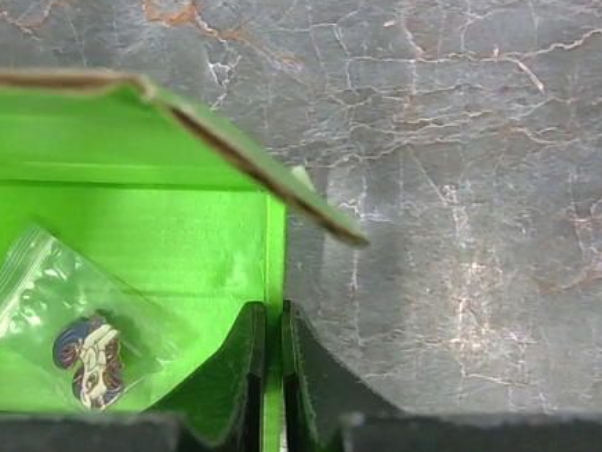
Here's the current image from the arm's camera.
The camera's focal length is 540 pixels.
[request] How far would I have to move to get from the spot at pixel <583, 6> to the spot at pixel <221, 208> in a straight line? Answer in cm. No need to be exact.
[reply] Looks like 11 cm.
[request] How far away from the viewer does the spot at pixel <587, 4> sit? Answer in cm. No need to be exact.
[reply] Depth: 15 cm.
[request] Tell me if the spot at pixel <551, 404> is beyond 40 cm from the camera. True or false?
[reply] false
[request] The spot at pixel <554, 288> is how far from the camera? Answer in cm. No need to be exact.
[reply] The camera is 15 cm from the spot at pixel <554, 288>.
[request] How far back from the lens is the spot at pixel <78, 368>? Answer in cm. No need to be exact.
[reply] Somewhere near 16 cm.
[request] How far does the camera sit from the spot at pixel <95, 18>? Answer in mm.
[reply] I'd estimate 164 mm.
